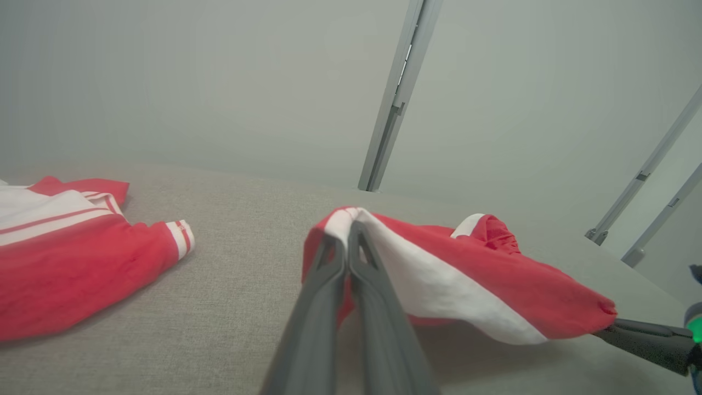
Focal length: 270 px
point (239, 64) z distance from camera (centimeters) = 58.7
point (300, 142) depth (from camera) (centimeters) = 69.3
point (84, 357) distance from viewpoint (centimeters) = 15.8
